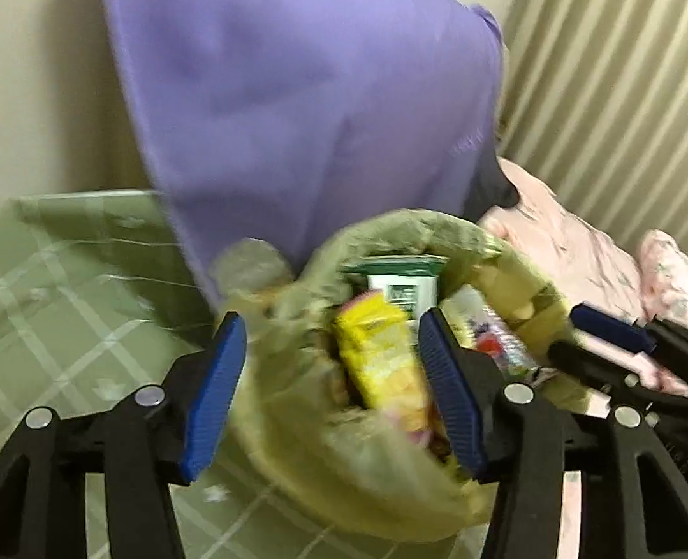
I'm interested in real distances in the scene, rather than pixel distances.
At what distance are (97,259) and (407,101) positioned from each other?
0.308 metres

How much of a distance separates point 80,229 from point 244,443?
0.169 meters

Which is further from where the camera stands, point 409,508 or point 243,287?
point 243,287

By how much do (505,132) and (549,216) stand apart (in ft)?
2.970

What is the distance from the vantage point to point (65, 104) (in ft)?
0.631

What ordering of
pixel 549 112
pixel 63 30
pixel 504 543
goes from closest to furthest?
pixel 504 543
pixel 63 30
pixel 549 112

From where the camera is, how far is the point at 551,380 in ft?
0.823

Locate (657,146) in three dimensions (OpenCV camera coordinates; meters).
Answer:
(1.612, -0.602, 1.434)

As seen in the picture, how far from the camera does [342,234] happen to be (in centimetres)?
25.4

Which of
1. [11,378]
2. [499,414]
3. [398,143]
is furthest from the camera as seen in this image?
[398,143]

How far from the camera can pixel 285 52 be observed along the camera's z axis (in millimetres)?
227

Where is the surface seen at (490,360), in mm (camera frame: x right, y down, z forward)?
(37, 21, 94)

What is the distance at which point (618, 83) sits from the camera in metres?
1.418

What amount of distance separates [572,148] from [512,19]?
759 mm

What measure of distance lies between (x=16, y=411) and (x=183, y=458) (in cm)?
21.0

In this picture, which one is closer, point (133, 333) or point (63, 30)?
point (63, 30)

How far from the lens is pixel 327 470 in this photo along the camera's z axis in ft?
0.616

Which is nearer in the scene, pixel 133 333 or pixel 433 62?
pixel 133 333

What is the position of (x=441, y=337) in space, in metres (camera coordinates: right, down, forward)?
(0.027, 0.016, 0.105)

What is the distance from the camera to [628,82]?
1.381m

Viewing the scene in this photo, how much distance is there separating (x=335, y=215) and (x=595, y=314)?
0.206 meters

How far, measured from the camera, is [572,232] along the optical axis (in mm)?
1368

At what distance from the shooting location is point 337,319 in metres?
0.225
